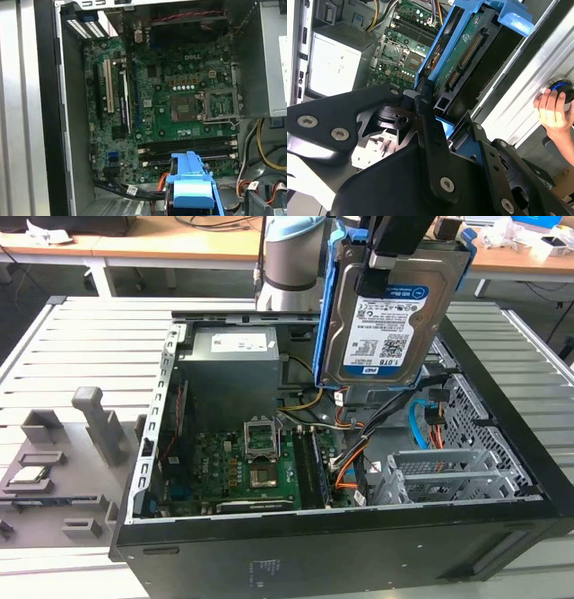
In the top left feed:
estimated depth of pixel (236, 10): 35 cm.
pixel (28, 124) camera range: 51 cm.
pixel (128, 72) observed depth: 41 cm.
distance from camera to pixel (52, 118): 32 cm.
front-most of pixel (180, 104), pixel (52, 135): Pixel (52, 135).
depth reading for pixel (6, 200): 51 cm.
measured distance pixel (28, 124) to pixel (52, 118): 21 cm.
